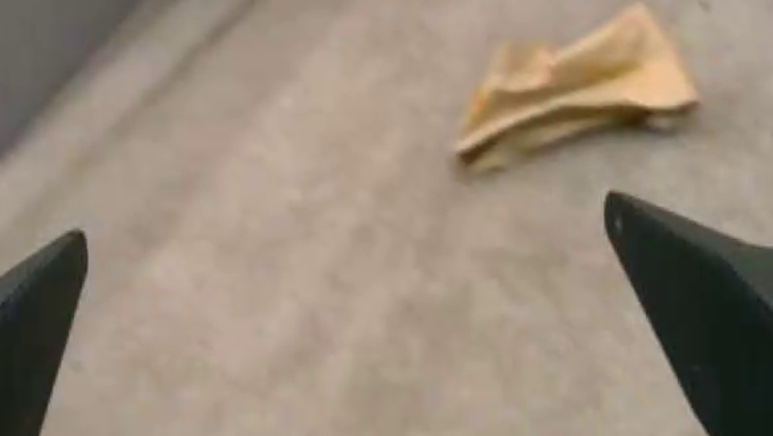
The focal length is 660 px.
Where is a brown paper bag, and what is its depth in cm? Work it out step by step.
Location: (542, 96)
Opposite edges: (463, 123), (678, 57)
Size in the image = √((678 − 463)² + (123 − 57)²) = 225 px
Physical size ≈ 16.8 cm
Distance from the camera = focal length × physical size ÷ size in the image = 660 × 16.8 ÷ 225 = 49.3 cm
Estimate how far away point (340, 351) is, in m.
0.453
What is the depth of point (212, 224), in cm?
58.9
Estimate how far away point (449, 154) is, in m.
0.565
